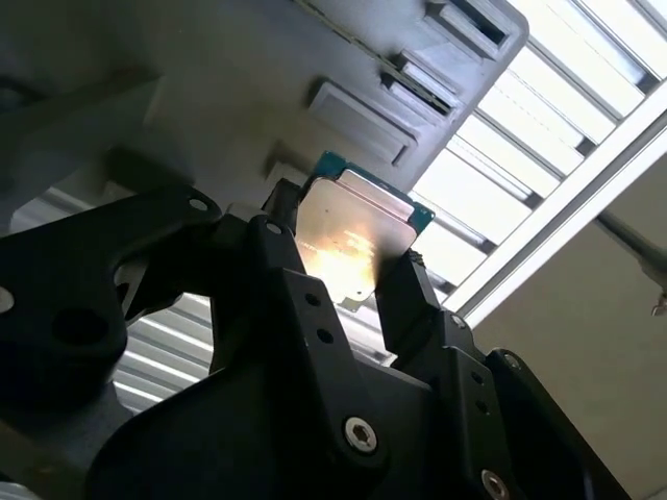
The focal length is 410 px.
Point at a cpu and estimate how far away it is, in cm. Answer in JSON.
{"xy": [352, 232], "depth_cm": 14.1}
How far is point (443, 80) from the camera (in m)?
0.206
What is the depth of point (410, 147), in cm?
21.6
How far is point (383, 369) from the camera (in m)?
0.088
